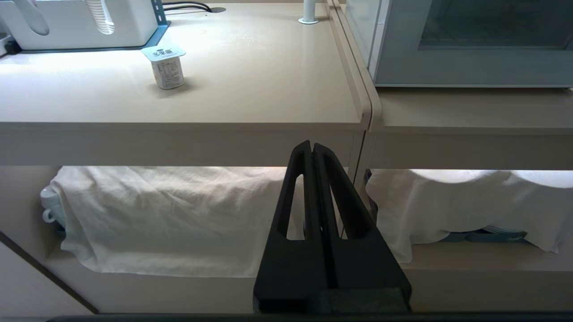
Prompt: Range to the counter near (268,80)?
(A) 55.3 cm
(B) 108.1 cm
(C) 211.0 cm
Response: A

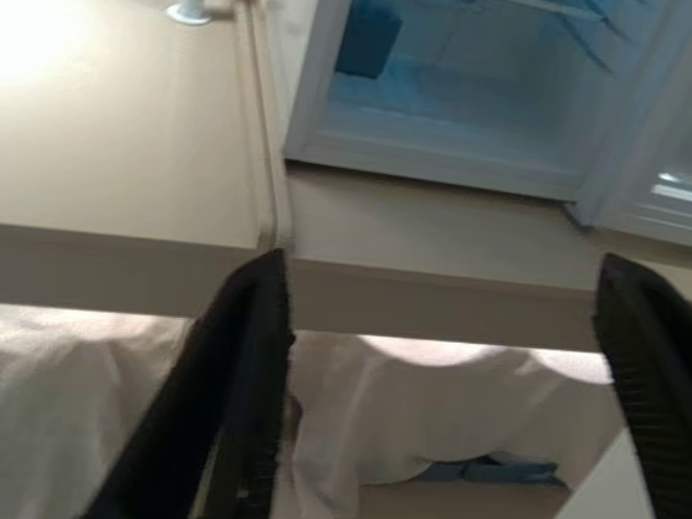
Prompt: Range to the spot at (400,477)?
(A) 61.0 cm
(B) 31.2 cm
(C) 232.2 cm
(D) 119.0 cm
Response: D

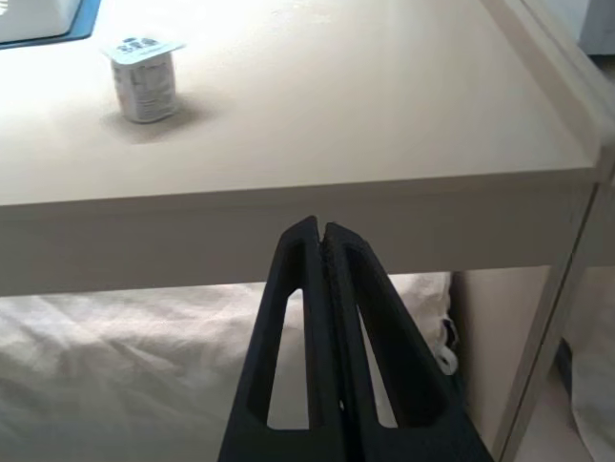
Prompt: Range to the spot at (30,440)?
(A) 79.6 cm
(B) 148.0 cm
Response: A

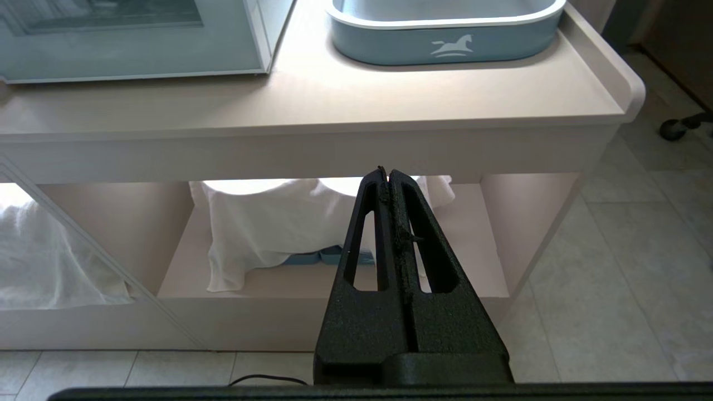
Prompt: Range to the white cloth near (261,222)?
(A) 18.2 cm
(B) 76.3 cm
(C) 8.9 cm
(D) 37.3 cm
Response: B

